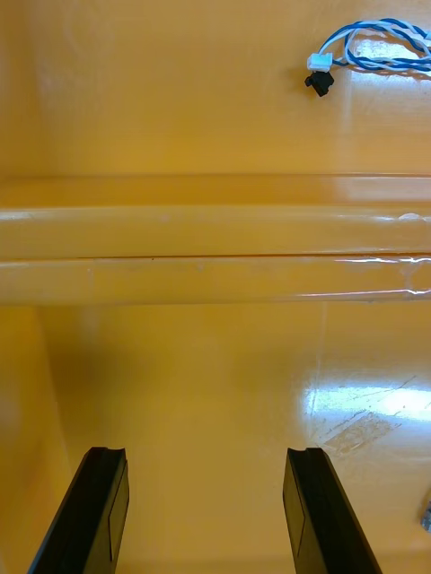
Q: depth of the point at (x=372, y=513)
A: 9.5 inches
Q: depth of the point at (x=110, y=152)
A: 6.0 inches
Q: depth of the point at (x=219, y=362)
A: 7.6 inches
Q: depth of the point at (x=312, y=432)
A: 8.4 inches
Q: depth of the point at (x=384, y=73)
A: 5.8 inches
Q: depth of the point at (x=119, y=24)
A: 5.4 inches
